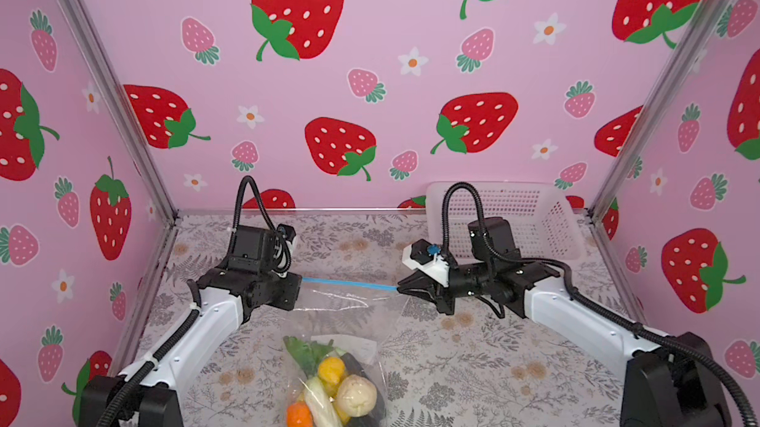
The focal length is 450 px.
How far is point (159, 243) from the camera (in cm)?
123.7
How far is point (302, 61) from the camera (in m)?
0.949
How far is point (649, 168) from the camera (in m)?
1.060
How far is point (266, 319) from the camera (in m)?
1.030
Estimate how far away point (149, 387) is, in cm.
46.2
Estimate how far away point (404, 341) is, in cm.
99.5
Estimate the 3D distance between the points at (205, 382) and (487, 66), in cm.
89.2
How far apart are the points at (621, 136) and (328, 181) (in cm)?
72.8
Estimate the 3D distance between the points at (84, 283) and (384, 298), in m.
0.621
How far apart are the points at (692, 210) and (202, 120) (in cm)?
108.8
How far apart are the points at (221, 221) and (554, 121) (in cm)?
88.6
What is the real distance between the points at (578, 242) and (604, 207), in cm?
27.7
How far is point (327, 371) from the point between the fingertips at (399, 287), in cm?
20.8
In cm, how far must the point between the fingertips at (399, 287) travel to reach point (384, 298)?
22.6
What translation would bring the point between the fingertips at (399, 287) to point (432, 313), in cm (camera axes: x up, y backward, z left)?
-7.5, -19.6, -9.4
